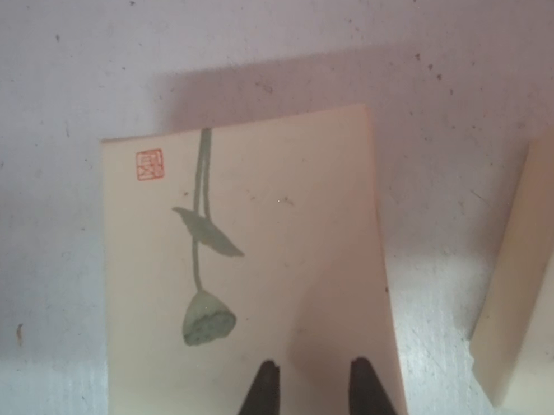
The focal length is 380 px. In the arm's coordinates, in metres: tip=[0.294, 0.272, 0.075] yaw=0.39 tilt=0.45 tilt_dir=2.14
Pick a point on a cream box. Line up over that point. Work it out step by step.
Cream box: pixel (247, 274)
Where the gripper would land: (322, 354)
Offset right in the image ≈ -0.023 m
Offset up in the image ≈ 0.020 m
Image right, in the arm's axes = (cos(yaw), sin(yaw)) = (cos(0.39), sin(0.39)) = (0.925, 0.380)
Image up, in the arm's axes = (-sin(yaw), cos(yaw)) = (-0.380, 0.925)
Move = offset right · image right + offset up · image up = -0.023 · (0.925, 0.380) + 0.020 · (-0.380, 0.925) = (-0.029, 0.010) m
New position = tip + move = (0.294, 0.272) + (-0.029, 0.010) = (0.265, 0.282) m
Length of the move = √((-0.029)² + 0.010²) = 0.031 m
Lined up already (within 0.02 m)? 0.031 ≥ 0.02, so no
